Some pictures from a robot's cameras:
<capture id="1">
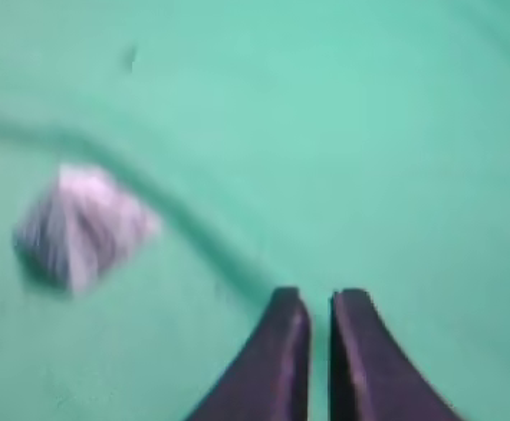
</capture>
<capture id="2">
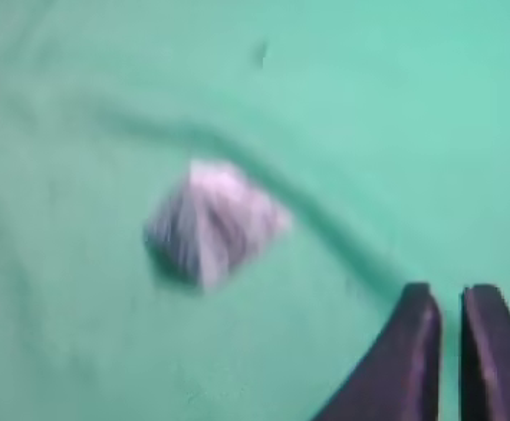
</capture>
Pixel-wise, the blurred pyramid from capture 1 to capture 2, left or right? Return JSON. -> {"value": "right"}
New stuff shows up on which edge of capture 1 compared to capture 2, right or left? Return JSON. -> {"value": "right"}
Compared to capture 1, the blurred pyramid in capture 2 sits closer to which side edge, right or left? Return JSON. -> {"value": "right"}
